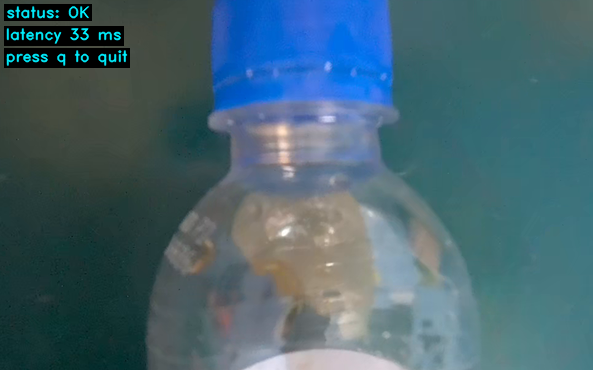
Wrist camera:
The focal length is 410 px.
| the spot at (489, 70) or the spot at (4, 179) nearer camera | the spot at (4, 179) |
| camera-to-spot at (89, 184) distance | 101 millimeters |
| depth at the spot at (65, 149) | 100 millimeters |
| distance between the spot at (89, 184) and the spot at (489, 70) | 134 millimeters |
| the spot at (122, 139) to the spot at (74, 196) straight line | 17 millimeters |
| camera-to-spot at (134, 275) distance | 104 millimeters |
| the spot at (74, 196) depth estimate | 100 millimeters |
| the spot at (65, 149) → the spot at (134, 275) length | 31 millimeters |
